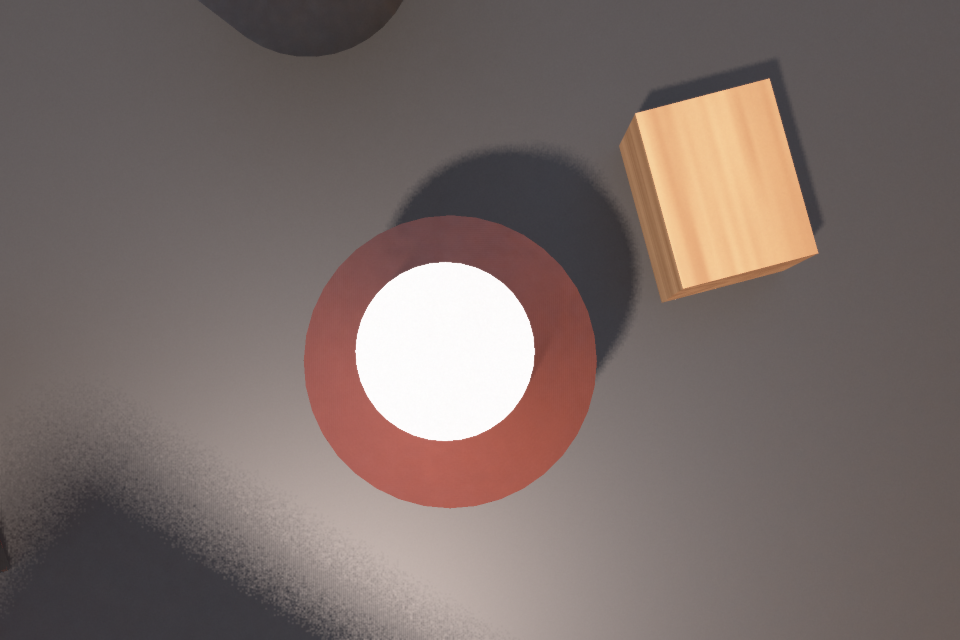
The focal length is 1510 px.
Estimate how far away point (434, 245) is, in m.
0.283
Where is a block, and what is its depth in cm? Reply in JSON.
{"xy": [716, 190], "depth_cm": 34.7}
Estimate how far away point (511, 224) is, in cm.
38.8
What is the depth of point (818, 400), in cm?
38.5
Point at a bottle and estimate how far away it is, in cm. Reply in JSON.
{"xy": [450, 361], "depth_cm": 25.3}
